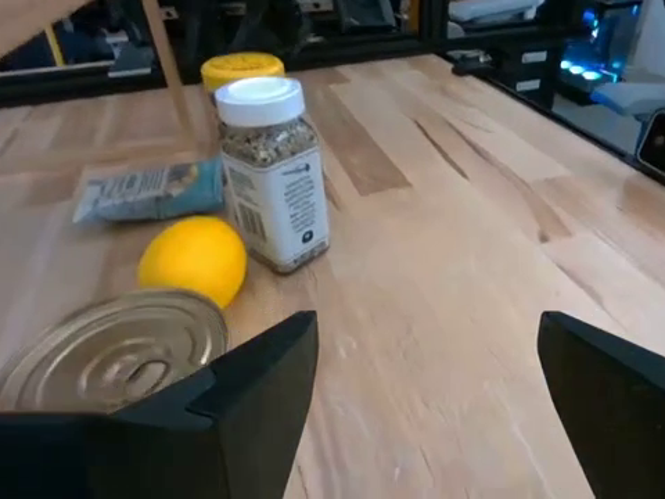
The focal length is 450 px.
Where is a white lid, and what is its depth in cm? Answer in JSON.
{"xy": [259, 101], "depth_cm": 22.3}
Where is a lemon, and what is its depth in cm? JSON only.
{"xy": [193, 261], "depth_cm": 23.1}
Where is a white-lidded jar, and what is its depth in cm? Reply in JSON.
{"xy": [269, 144], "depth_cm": 23.3}
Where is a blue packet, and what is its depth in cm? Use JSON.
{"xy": [180, 189], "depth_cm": 33.3}
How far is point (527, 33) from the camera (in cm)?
61.7
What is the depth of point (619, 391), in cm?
7.1
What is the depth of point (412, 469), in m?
0.19
